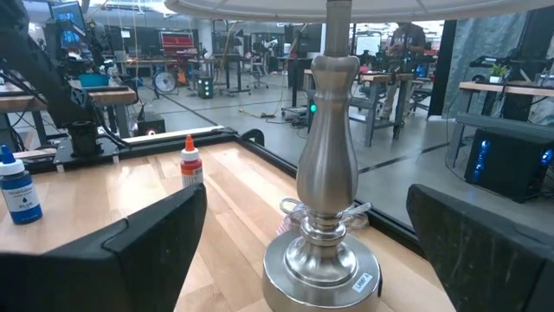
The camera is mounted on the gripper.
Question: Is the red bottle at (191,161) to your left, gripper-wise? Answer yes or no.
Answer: Yes.

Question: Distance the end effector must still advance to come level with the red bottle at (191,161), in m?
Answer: 0.326 meters.

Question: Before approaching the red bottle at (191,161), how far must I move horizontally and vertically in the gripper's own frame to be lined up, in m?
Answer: 0.148 meters left, then 0.113 meters down.

